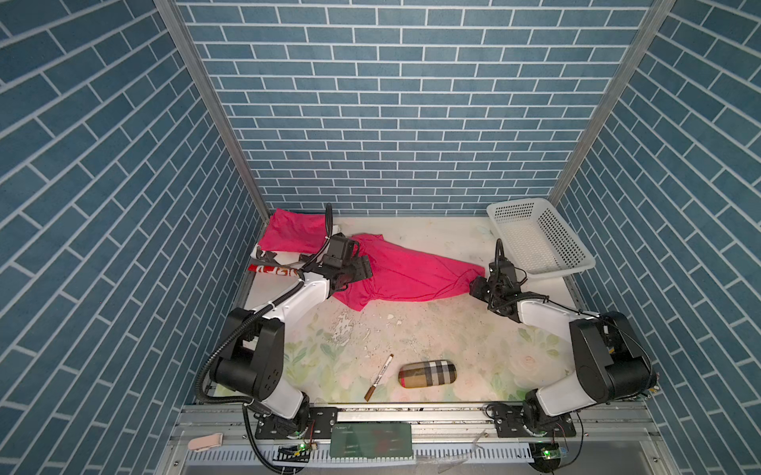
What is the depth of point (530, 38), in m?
0.77
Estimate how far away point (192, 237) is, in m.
0.81
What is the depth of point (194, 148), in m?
0.82
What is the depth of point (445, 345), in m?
0.89
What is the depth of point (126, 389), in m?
0.61
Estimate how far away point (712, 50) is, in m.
0.61
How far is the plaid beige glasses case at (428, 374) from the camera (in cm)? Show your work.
Actual size ≈ 16.5 cm
Edge pixels: (398, 376), (457, 371)
Size in the image = sqrt((457 - 398)^2 + (376 - 371)^2) = 59 px
Focal length ≈ 290 px
Distance = focal length * actual size / size in the image = 290 * 16.5 / 59 = 81.1 cm
